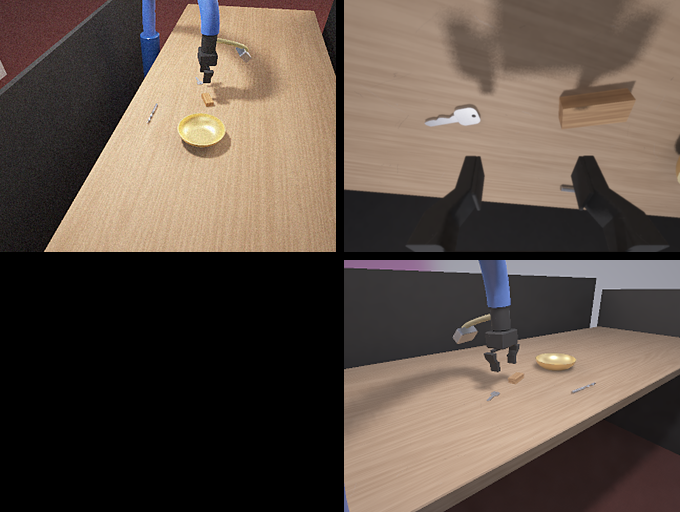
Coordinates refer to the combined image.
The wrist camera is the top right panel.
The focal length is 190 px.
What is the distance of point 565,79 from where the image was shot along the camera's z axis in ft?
0.469

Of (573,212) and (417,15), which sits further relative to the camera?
(573,212)

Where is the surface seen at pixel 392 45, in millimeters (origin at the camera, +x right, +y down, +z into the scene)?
(-77, -52, 120)

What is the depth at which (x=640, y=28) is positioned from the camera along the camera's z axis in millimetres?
116

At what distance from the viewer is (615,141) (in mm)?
205

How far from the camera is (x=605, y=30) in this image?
11.6 cm

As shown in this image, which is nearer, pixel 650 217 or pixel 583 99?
pixel 583 99

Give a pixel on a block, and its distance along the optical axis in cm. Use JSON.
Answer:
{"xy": [595, 108], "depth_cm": 14.6}

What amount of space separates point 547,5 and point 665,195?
1.269ft

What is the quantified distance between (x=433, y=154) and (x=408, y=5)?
0.154 m

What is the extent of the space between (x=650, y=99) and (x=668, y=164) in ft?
0.469

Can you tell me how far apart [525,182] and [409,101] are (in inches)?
7.53

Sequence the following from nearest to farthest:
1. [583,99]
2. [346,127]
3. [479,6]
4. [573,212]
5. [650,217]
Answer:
[479,6] < [583,99] < [346,127] < [573,212] < [650,217]

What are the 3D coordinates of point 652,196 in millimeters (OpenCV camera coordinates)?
(247, 124, 330)

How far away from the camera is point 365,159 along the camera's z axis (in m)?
0.220

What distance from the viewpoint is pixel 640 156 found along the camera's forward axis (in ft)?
0.756

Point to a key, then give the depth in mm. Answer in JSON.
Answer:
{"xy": [458, 116], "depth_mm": 165}

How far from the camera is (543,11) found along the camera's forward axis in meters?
0.108

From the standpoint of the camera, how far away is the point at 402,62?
0.424 feet
